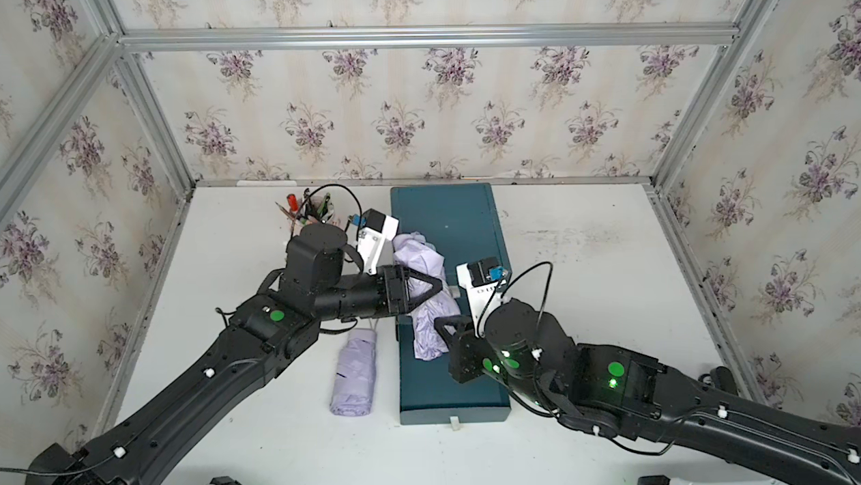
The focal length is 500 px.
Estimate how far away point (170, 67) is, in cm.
102.5
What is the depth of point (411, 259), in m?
0.695
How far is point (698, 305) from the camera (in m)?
1.037
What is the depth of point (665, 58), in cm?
104.0
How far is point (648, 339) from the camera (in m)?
0.968
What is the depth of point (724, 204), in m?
1.069
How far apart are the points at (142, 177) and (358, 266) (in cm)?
73.7
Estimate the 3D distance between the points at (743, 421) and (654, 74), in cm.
83.3
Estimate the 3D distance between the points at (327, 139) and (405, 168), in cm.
20.5
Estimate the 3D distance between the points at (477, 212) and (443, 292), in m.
0.226
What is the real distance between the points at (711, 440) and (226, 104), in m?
1.044
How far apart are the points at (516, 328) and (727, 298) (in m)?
0.800
